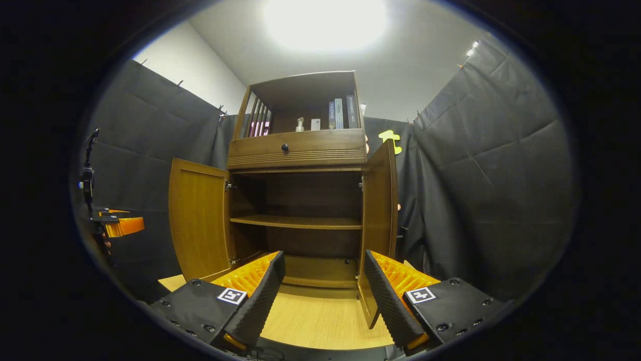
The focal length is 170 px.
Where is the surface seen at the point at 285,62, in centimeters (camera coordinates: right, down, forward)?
(-43.2, -162.1, 150.3)

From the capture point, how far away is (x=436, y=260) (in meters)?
0.755

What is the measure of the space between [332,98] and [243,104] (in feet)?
1.690

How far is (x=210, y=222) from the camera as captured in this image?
51.3 cm

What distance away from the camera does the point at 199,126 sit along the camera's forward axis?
108.6 cm

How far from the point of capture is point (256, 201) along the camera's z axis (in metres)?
0.816

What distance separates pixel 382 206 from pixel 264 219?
1.658ft

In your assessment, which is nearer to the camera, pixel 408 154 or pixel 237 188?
pixel 237 188

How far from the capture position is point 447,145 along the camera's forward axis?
810mm

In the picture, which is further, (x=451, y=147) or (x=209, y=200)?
(x=451, y=147)

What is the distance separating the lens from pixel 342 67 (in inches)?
59.87

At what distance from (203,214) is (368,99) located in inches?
72.75

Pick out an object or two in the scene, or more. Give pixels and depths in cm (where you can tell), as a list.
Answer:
- small pump bottle (300,125): 87.2 cm
- brown shoe cabinet (298,201): 89.0 cm
- pale wooden tabletop (318,316)
- drawer (297,146): 60.0 cm

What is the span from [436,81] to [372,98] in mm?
960

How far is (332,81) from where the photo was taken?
758 mm

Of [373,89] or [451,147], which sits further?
[373,89]

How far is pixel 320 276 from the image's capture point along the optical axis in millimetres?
614

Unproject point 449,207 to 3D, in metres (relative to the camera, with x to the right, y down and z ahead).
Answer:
(0.792, 0.184, 0.792)
